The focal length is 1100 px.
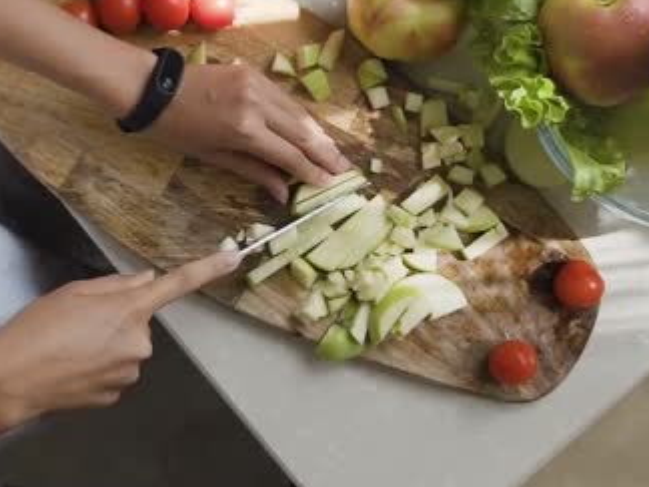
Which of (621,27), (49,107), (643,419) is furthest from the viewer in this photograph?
(643,419)

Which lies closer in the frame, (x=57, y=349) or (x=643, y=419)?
(x=57, y=349)

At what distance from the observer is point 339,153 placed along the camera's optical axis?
945 mm

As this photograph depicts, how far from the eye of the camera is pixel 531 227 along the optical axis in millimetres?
942

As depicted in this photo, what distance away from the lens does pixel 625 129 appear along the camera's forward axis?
87cm

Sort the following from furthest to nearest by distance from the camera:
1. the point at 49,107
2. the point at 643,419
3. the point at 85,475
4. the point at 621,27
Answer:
the point at 85,475 > the point at 643,419 > the point at 49,107 > the point at 621,27

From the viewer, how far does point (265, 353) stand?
0.91m

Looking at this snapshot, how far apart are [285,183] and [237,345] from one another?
0.14 m

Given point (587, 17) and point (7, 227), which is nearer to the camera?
point (587, 17)

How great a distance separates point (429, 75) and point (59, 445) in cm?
82

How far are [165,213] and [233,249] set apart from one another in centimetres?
8

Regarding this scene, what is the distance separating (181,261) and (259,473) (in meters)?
0.65

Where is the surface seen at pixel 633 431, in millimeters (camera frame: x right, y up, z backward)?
(340, -207, -1232)

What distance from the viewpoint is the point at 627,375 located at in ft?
3.02

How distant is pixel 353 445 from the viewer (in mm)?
896

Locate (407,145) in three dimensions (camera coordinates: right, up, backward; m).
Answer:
(0.07, 0.09, -0.96)

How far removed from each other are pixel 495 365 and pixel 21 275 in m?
0.44

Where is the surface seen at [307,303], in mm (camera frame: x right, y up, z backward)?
(-14, -49, -895)

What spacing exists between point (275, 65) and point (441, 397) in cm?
32

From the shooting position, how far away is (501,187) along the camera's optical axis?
3.13 ft

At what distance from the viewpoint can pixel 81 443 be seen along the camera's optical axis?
4.97 feet

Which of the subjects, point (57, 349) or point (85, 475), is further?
point (85, 475)

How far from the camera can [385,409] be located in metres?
0.90
